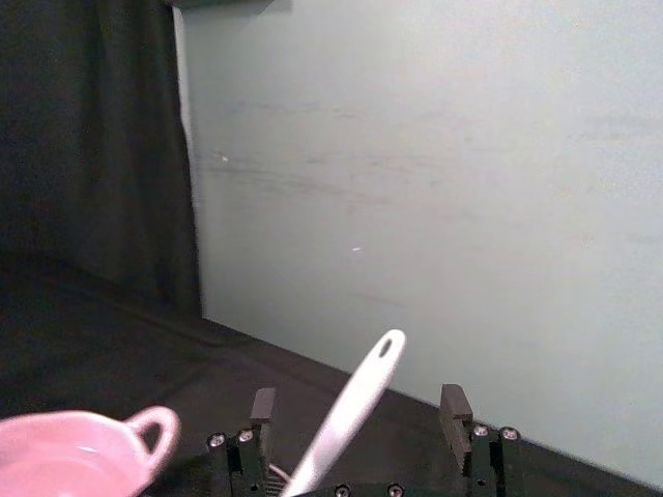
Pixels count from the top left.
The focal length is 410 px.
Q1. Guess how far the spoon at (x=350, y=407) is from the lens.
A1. The depth is 0.181 m.

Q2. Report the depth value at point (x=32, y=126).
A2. About 0.759 m.

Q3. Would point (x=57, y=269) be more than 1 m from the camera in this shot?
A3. no

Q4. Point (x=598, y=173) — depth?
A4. Somewhere near 0.552 m.

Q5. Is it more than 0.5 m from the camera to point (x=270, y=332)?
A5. yes

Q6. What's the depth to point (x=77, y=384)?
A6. Close to 0.423 m.

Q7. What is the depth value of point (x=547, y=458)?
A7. Roughly 0.348 m.

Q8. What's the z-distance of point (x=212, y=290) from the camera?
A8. The camera is 1.010 m from point (x=212, y=290).

